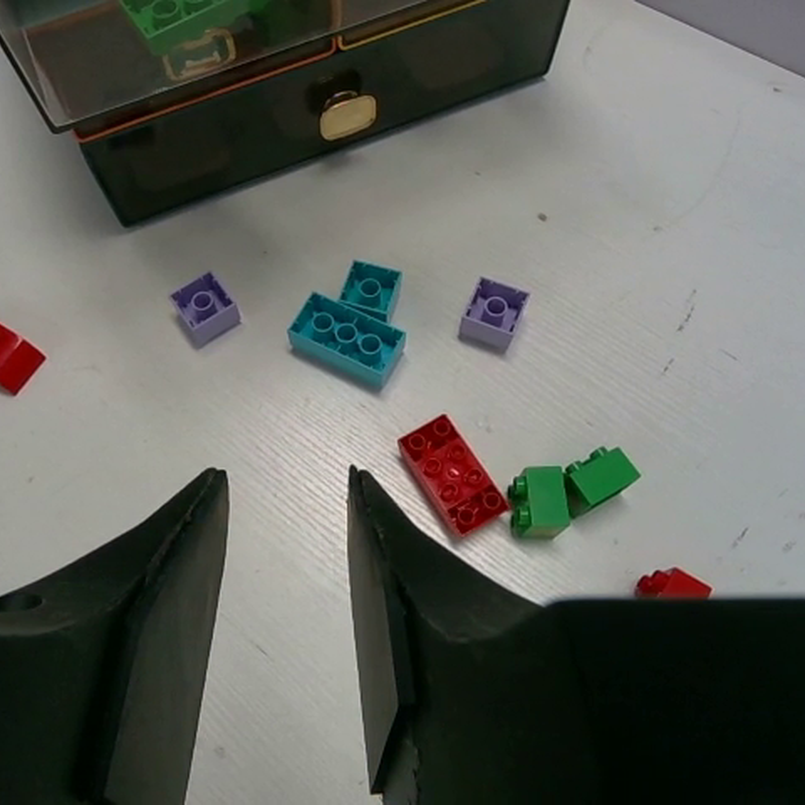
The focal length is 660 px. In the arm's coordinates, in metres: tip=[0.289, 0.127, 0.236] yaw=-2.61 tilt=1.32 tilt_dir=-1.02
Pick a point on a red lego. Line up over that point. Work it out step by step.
Red lego: at (453, 478)
Where the gripper would land: (328, 618)
Offset right in the image ≈ 0.069 m
Offset up in the image ≈ 0.070 m
Image right, in the arm's axes = (cos(yaw), sin(yaw)) = (cos(-2.61), sin(-2.61)) = (-0.862, -0.507)
Image up, in the arm's axes = (-sin(yaw), cos(yaw)) = (0.507, -0.862)
Move = offset right × image right + offset up × image up = 0.069 × (-0.862, -0.507) + 0.070 × (0.507, -0.862) = (-0.024, -0.095) m
Goal = tip + move = (0.289, 0.127) + (-0.024, -0.095) = (0.265, 0.032) m
Length of the move = √((-0.024)² + (-0.095)²) = 0.098 m
Lined up before the move (within 0.02 m)? 0.098 ≥ 0.02, so no
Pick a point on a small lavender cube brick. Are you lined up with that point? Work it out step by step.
Small lavender cube brick: at (207, 311)
Where the gripper would land: (328, 618)
Offset right in the image ≈ -0.073 m
Offset up in the image ≈ 0.179 m
Image right, in the arm's axes = (cos(yaw), sin(yaw)) = (cos(-2.61), sin(-2.61)) = (-0.862, -0.507)
Image up, in the arm's axes = (-sin(yaw), cos(yaw)) = (0.507, -0.862)
Move = offset right × image right + offset up × image up = -0.073 × (-0.862, -0.507) + 0.179 × (0.507, -0.862) = (0.154, -0.117) m
Goal = tip + move = (0.289, 0.127) + (0.154, -0.117) = (0.443, 0.010) m
Length of the move = √(0.154² + (-0.117)²) = 0.193 m
Lined up (within 0.02 m)? 0.193 ≥ 0.02, so no
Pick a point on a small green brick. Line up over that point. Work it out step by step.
Small green brick: at (535, 493)
Where the gripper would land: (328, 618)
Offset right in the image ≈ 0.109 m
Offset up in the image ≈ 0.057 m
Image right, in the arm's axes = (cos(yaw), sin(yaw)) = (cos(-2.61), sin(-2.61)) = (-0.862, -0.507)
Image up, in the arm's axes = (-sin(yaw), cos(yaw)) = (0.507, -0.862)
Move = offset right × image right + offset up × image up = 0.109 × (-0.862, -0.507) + 0.057 × (0.507, -0.862) = (-0.065, -0.104) m
Goal = tip + move = (0.289, 0.127) + (-0.065, -0.104) = (0.224, 0.023) m
Length of the move = √((-0.065)² + (-0.104)²) = 0.123 m
Lined up before the move (within 0.02 m)? 0.123 ≥ 0.02, so no
